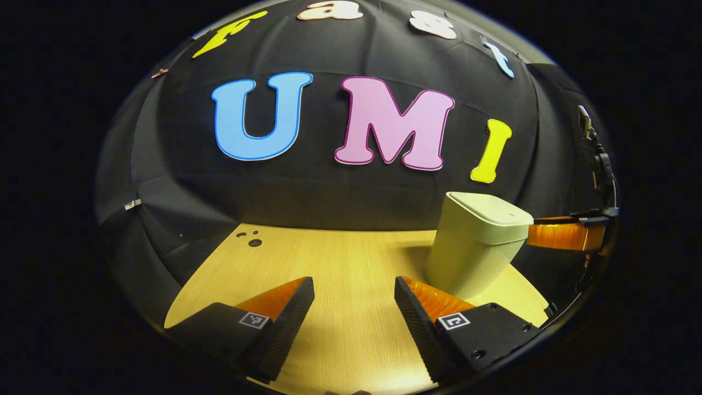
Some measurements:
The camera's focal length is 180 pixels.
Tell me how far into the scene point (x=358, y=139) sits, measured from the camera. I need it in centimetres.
46.8 centimetres
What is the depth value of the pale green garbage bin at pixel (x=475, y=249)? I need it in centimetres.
28.0 centimetres
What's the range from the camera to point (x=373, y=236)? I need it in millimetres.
650 millimetres
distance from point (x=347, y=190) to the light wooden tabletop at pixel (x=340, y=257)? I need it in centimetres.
24.3 centimetres
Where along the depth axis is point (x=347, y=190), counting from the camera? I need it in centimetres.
55.6 centimetres
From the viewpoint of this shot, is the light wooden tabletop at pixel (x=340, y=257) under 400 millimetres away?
No
